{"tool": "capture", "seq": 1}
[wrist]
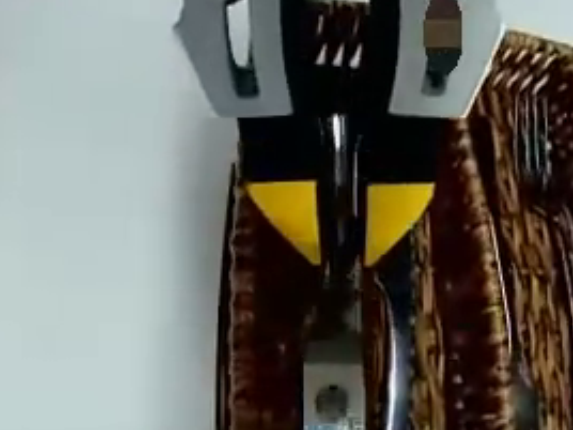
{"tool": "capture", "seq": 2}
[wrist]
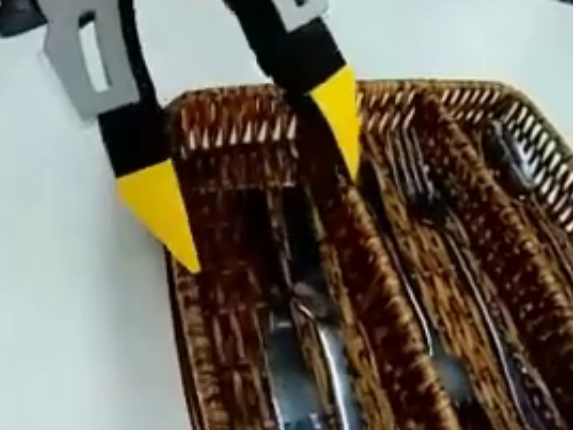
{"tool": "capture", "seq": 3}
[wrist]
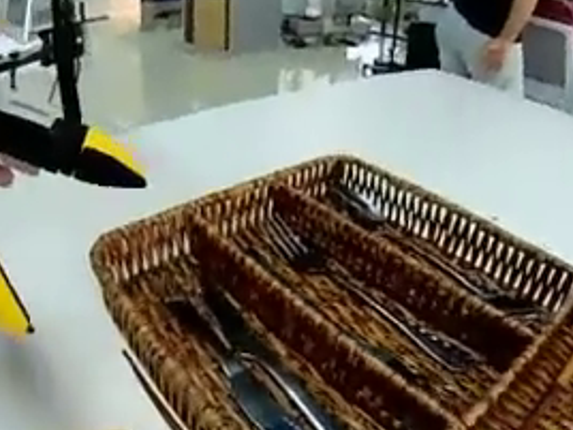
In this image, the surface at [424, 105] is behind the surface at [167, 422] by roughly 543 millimeters.
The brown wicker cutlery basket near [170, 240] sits 347 millimeters from the camera.
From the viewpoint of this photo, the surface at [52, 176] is 517 millimeters away.
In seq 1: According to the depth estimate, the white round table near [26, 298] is 176 millimeters from the camera.
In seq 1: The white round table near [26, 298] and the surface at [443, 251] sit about 184 millimeters from each other.
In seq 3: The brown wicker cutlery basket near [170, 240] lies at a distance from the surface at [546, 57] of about 1852 millimeters.
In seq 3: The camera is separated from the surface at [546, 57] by 1600 millimeters.
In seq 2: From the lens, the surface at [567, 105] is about 406 millimeters away.
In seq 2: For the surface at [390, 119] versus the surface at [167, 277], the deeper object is the surface at [390, 119].
